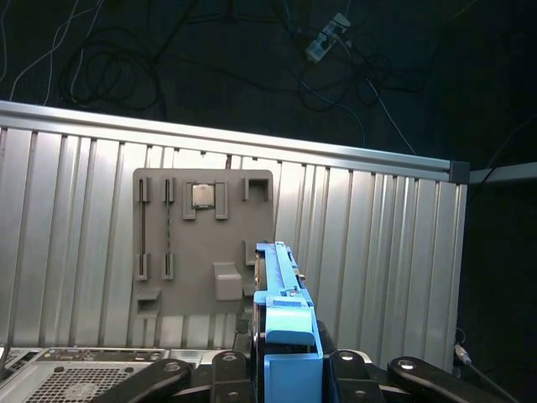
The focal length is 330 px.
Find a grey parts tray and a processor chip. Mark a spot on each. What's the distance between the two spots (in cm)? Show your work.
Grey parts tray: at (201, 252), depth ≈ 49.4 cm
Processor chip: at (201, 195), depth ≈ 48.8 cm
Difference across the image ≈ 8.5 cm
Depth difference = 49.4 - 48.8 = 0.6 cm
Distance = sqrt(difference across the image^2 + depth difference^2) = sqrt(8.5^2 + 0.6^2) = 8.5 cm
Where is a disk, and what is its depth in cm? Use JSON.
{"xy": [279, 285], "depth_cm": 14.7}
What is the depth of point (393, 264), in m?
0.548
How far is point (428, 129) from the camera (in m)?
1.458
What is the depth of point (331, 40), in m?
1.380
